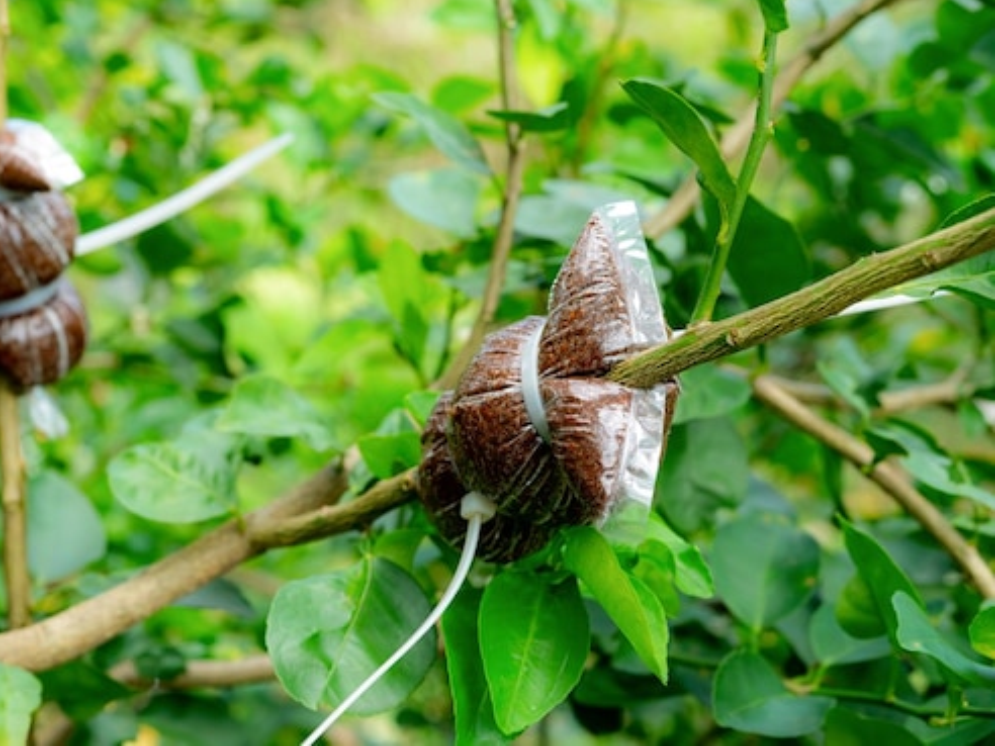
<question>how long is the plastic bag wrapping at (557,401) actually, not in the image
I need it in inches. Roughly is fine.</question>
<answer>That's around 4 in.</answer>
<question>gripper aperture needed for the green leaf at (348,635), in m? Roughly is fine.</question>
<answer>Around 0.05 m across.</answer>
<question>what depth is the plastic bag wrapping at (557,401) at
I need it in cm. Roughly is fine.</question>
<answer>The camera is 51 cm from the plastic bag wrapping at (557,401).</answer>
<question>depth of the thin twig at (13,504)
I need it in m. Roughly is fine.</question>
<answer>It's 0.67 m away.</answer>
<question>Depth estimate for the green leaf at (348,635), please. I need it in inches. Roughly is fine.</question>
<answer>Somewhere near 22 in.</answer>
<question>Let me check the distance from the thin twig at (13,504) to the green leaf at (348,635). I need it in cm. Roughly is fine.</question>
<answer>The distance is about 16 cm.</answer>
